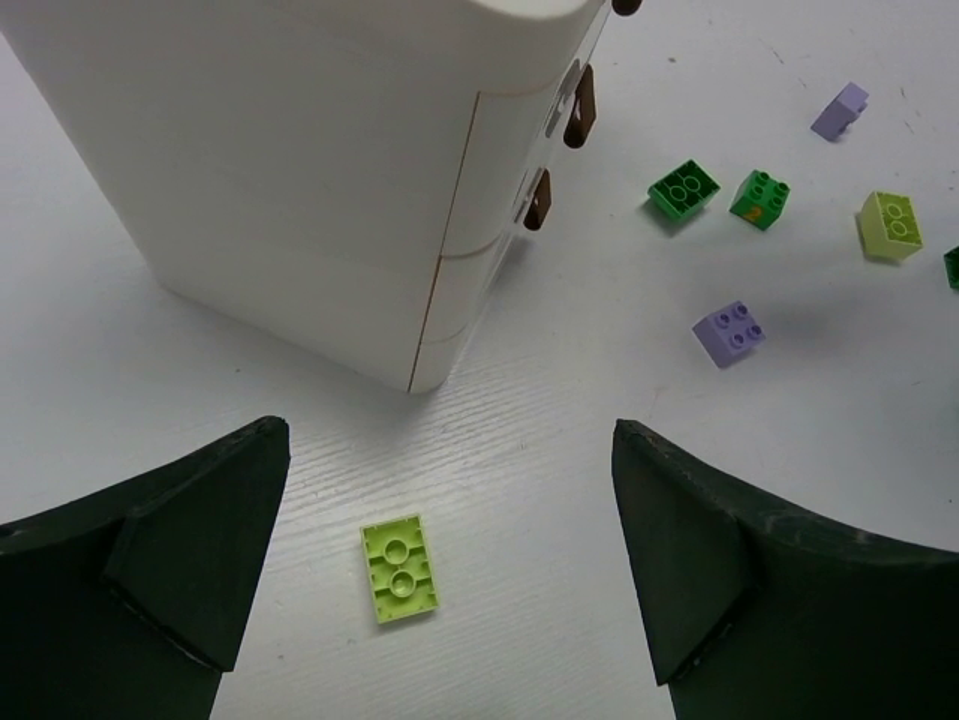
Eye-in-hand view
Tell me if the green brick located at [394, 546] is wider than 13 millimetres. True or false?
True
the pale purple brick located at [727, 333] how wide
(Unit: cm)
3.6
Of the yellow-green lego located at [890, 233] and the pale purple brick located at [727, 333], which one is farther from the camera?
yellow-green lego
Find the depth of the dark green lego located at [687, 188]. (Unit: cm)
42.6
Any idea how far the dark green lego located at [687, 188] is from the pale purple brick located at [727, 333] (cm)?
11.5
